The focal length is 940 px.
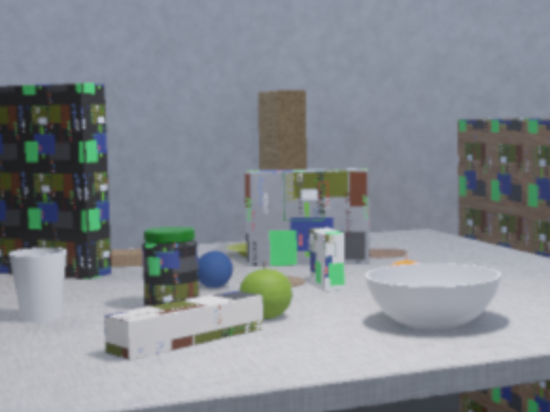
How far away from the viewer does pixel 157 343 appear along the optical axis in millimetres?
1025

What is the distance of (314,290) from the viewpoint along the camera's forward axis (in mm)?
1366

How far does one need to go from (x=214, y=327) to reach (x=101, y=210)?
0.522 metres

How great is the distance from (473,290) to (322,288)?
35.1 cm

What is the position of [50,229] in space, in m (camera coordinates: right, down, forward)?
(-0.357, 0.038, 1.542)

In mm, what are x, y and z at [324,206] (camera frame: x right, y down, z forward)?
(83, 2, 1578)

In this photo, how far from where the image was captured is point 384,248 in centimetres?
173.7

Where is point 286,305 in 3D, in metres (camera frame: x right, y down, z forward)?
(0.015, 0.123, 1.165)

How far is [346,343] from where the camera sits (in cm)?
104.3

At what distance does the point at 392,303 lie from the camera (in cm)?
107.4

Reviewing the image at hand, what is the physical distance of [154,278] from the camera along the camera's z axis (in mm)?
1238

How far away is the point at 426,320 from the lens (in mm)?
1068

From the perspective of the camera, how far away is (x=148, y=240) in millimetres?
1243

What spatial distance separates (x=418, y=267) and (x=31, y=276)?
0.486 metres

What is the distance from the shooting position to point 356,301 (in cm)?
127.3
